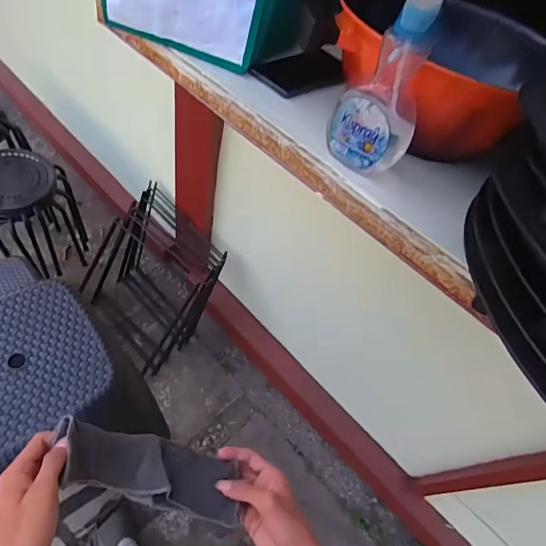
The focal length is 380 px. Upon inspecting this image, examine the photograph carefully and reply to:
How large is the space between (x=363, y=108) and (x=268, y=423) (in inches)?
51.13

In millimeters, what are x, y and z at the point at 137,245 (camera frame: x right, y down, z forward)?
(-629, -125, 1679)

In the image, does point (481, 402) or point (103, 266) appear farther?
point (103, 266)

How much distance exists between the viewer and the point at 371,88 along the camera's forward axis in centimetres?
38.7

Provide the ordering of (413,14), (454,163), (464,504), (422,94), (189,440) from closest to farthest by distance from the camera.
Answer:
(413,14) < (422,94) < (454,163) < (464,504) < (189,440)

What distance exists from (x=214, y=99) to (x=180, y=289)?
1.324m

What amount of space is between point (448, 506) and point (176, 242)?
1287 millimetres

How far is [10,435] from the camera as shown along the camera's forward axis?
1.641ft

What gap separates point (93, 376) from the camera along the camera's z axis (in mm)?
574

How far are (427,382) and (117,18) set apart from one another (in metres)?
1.204

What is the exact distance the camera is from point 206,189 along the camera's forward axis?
128.5 centimetres

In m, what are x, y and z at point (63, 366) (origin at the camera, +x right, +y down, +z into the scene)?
(-0.338, 0.150, 0.572)

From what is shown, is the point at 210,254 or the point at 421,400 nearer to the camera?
the point at 421,400

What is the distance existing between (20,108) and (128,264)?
1233 mm

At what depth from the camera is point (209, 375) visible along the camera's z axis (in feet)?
5.043

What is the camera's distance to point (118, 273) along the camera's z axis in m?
1.647

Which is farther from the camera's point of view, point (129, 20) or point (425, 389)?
point (425, 389)

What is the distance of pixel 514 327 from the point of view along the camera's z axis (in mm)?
299

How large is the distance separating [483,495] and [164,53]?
4.455 ft

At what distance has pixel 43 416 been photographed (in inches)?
20.66

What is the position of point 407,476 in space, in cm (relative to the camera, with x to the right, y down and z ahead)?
(43.6, 67.5, 130.3)

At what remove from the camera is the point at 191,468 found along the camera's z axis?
0.436 meters

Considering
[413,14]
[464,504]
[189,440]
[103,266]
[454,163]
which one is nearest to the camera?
[413,14]
